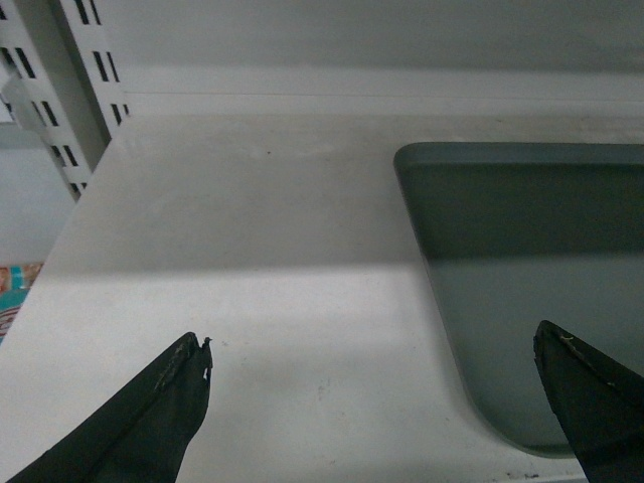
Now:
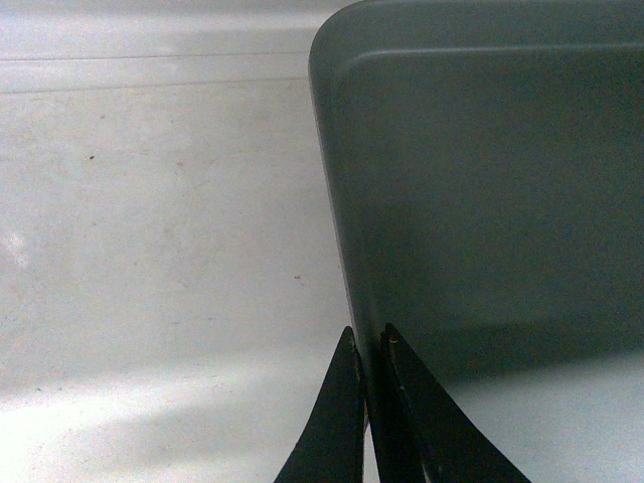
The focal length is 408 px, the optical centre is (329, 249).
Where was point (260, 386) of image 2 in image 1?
[396, 279]
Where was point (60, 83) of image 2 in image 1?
[246, 109]
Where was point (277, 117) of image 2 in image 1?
[389, 137]
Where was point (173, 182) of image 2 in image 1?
[325, 168]
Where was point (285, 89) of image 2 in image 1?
[393, 121]
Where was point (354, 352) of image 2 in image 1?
on the gripper
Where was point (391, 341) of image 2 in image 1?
on the gripper
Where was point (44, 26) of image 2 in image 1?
[250, 73]
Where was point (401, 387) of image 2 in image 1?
on the gripper
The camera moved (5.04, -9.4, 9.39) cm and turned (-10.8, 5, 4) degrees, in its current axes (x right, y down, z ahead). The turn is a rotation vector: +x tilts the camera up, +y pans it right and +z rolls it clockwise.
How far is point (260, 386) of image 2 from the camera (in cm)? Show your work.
Match in image 1: (396, 279)
Lens distortion: small
Without the rotation = (396, 279) rotated by (10.8, -5, -4) degrees = (359, 198)
Parallax in y = 198 - 386 = -188 px
Pixels from centre = 198 - 249 = -51 px
Depth = (focal length * move down - pixels from centre * move ahead) / parallax = (408 * (-9.4) - (-51) * 9.39) / (-188) = (-3835.2 - (-478.89)) / (-188) = -3356.31 / (-188) = 17.9 cm
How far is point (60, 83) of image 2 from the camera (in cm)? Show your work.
Match in image 1: (246, 109)
Lens distortion: small
Without the rotation = (246, 109) rotated by (10.8, -5, -4) degrees = (185, 20)
Parallax in x = 185 - 60 = 125 px
Pixels from centre = 185 - 329 = -144 px
Depth = (focal length * move right - pixels from centre * move ahead) / parallax = (408 * 5.04 - (-144) * 9.39) / 125 = (2056.32 - (-1352.16)) / 125 = 3408.48 / 125 = 27.3 cm
